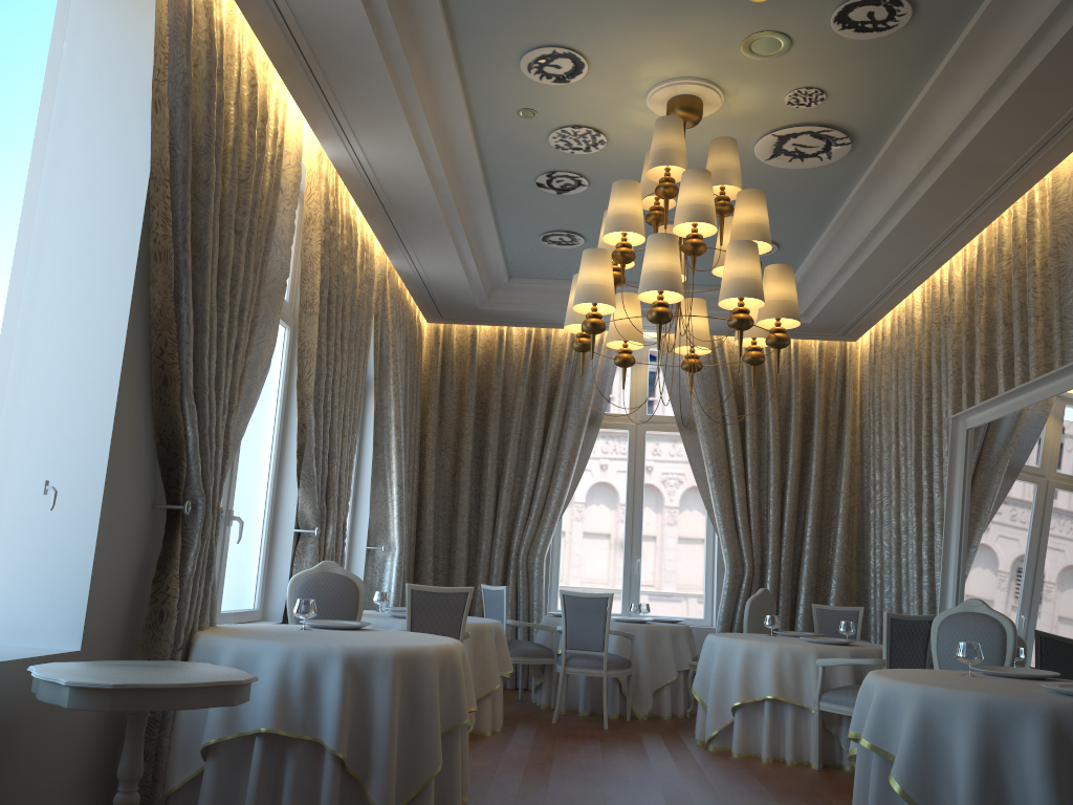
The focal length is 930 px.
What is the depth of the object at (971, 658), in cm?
468.2
